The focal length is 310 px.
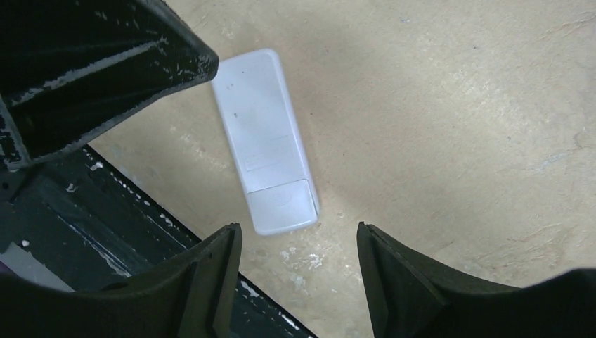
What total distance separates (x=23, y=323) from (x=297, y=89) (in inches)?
8.60

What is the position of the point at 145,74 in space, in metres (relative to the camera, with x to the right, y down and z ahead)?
(-0.056, -0.035, 0.108)

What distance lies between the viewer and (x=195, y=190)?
0.257 metres

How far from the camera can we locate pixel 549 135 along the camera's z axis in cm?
22.6

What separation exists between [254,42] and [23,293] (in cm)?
22.9

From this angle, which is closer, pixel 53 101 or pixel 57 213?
pixel 53 101

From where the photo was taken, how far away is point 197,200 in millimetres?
258

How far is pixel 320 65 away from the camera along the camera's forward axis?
23.4 centimetres

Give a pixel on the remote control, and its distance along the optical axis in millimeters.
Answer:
(263, 134), 227 millimeters

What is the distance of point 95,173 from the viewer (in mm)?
260

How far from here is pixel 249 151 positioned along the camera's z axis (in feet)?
0.752

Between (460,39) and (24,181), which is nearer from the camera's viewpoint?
(460,39)

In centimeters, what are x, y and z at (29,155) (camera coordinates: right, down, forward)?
(-7.6, -0.5, 8.4)

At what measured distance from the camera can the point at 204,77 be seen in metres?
0.130

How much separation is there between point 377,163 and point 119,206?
0.723 ft

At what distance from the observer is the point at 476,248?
0.796ft

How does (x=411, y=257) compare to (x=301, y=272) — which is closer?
(x=411, y=257)

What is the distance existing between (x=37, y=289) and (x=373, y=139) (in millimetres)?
221
